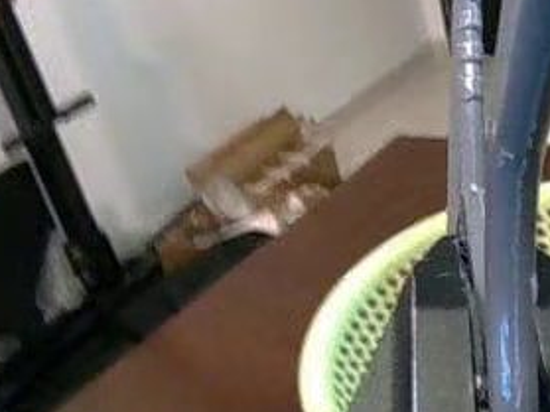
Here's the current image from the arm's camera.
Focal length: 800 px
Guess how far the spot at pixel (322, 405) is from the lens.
The depth is 39.4 centimeters.
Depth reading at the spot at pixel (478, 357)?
7.7 centimeters or so.
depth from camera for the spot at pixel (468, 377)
7.3 centimeters or so.
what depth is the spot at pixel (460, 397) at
That's 7.2 centimeters.
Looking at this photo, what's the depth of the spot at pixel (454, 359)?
About 7.6 centimeters from the camera.
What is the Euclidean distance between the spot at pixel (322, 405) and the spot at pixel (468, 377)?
My estimate is 33.0 centimeters.
